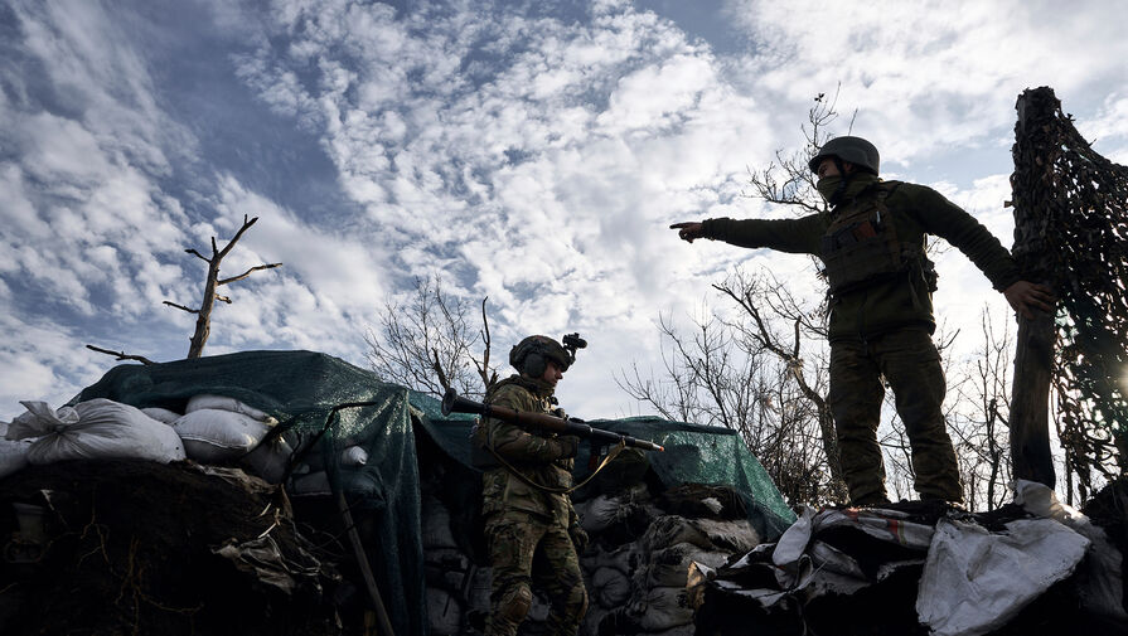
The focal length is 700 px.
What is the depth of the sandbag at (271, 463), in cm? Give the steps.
Opposite edges: (243, 460), (289, 460)
Real size ≈ 26.9 cm
Apparent size = 289 − 243 = 46 px
Distance = focal length × real size ÷ apparent size = 700 × 26.9 ÷ 46 = 409.3 cm
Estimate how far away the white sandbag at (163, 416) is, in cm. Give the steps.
Opposite edges: (141, 408), (176, 422)
Real size ≈ 21.7 cm
Apparent size = √((176 − 141)² + (422 − 408)²) = 38 px
Distance = focal length × real size ÷ apparent size = 700 × 21.7 ÷ 38 = 399.7 cm
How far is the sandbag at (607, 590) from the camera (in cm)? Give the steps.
Opposite edges: (609, 567), (609, 608)
Real size ≈ 29.6 cm
Apparent size = 608 − 567 = 41 px
Distance = focal length × real size ÷ apparent size = 700 × 29.6 ÷ 41 = 505.4 cm
